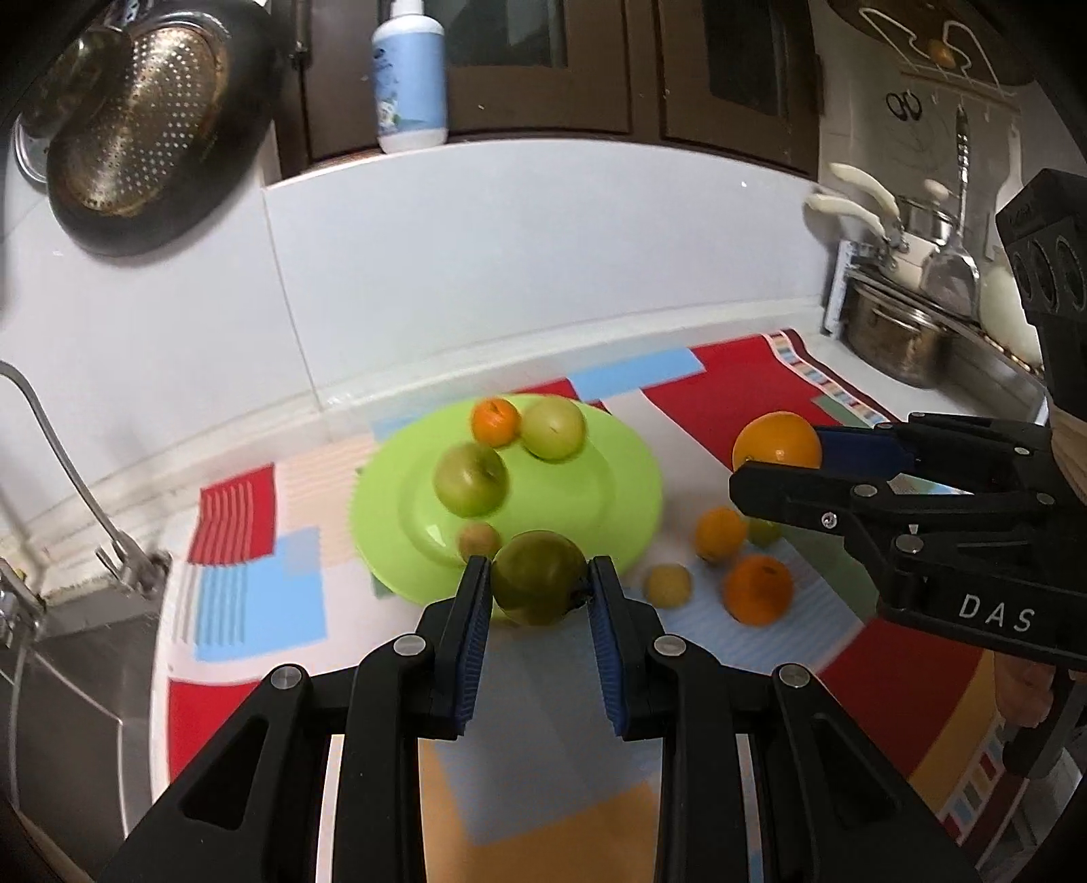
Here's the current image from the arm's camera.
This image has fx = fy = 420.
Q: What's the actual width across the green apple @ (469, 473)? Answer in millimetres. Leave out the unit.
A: 49
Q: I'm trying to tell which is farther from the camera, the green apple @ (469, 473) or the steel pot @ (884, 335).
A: steel pot
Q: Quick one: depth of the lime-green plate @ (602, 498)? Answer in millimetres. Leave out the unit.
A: 286
